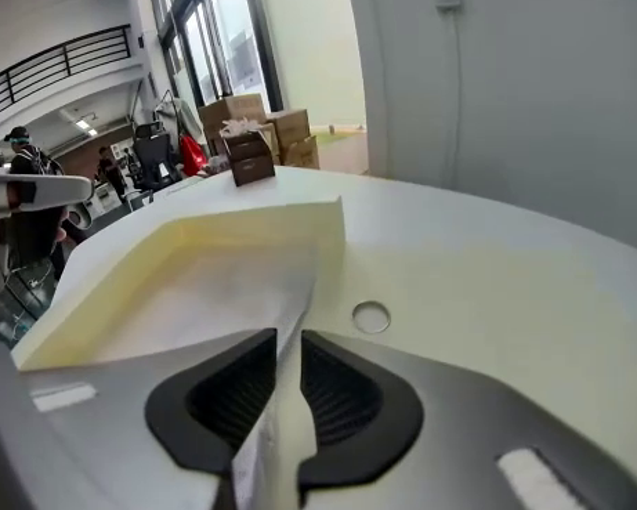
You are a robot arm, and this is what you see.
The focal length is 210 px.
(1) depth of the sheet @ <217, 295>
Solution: Around 7.8 inches.
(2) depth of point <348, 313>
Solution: Around 6.6 inches.
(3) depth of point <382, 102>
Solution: Around 27.7 inches.
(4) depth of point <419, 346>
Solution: Around 5.4 inches.
